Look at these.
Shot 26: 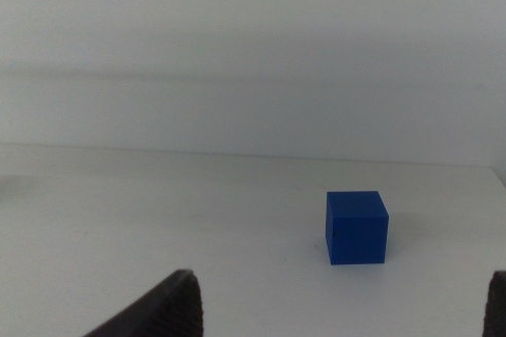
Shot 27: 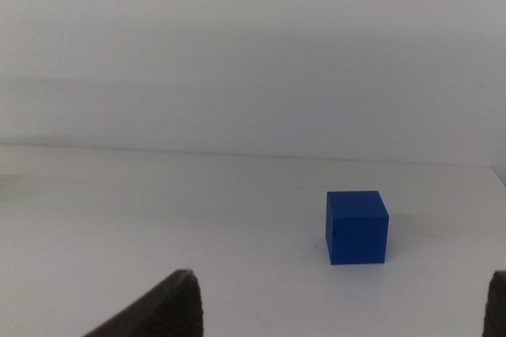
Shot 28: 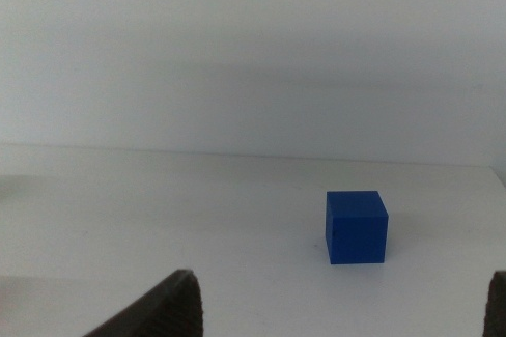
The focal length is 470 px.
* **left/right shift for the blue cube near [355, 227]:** Right: 2.4 cm.
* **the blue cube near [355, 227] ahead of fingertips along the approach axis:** 27.5 cm.
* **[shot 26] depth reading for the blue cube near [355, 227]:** 41.5 cm.
